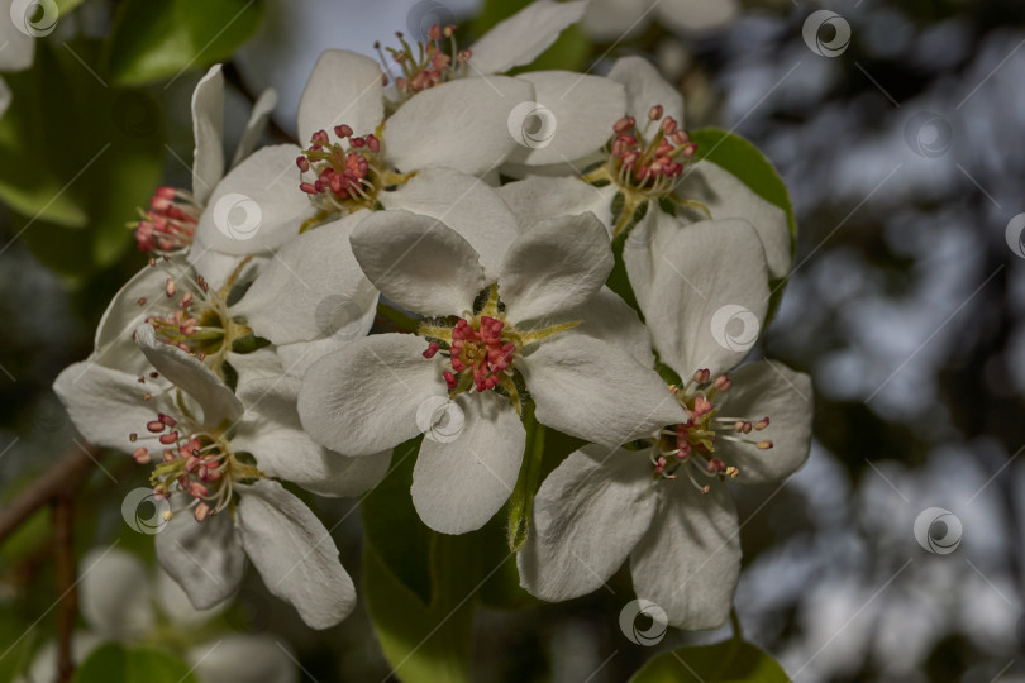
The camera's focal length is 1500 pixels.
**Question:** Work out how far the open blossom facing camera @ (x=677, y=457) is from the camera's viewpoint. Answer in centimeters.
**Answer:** 12.8 cm

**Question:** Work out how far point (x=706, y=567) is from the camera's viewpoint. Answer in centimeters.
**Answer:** 13.2 cm

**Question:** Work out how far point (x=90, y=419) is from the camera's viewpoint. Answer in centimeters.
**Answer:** 13.9 cm

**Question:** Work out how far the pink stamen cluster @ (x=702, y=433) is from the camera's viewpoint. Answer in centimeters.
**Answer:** 12.8 cm

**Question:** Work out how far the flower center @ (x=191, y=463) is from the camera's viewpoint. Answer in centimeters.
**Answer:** 12.9 cm

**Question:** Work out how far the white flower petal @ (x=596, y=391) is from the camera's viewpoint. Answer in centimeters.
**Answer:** 12.0 cm

